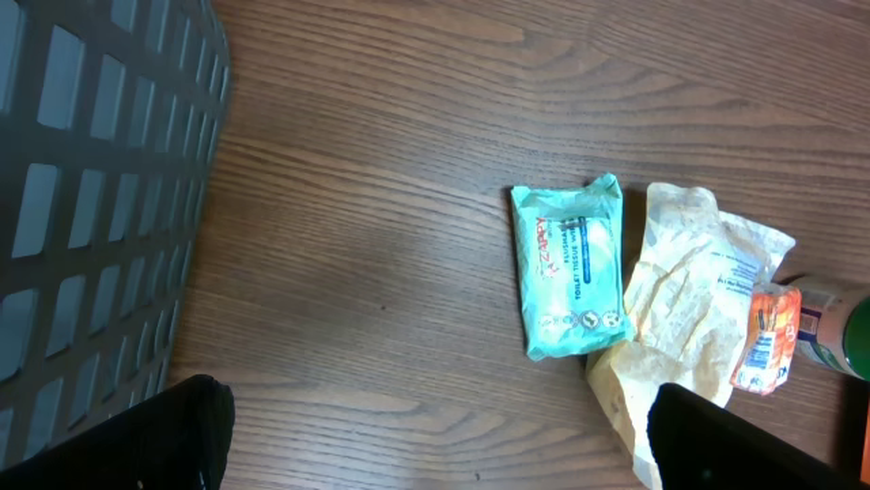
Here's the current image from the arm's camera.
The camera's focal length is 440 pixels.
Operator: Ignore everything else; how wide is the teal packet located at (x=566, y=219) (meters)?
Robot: 0.069 meters.
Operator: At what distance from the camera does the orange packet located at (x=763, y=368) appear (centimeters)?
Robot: 30.9 centimeters.
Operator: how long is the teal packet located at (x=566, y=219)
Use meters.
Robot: 0.119 meters.
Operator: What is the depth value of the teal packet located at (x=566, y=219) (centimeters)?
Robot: 30.6 centimeters.
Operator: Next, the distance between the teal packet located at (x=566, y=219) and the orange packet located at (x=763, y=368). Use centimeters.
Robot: 17.6 centimeters.
